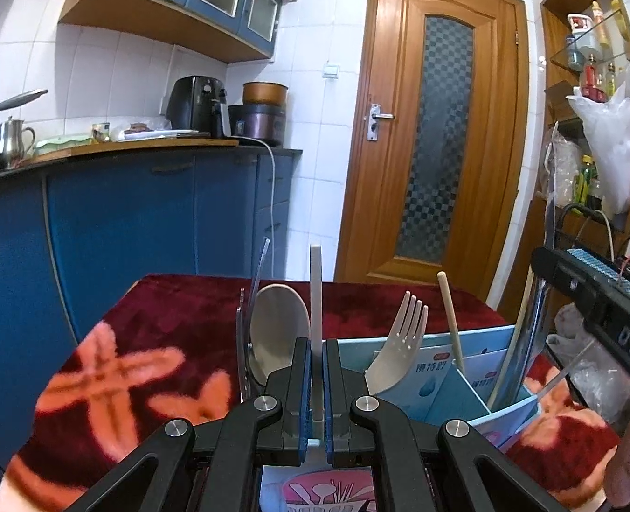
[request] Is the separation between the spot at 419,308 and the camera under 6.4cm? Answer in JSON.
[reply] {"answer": false}
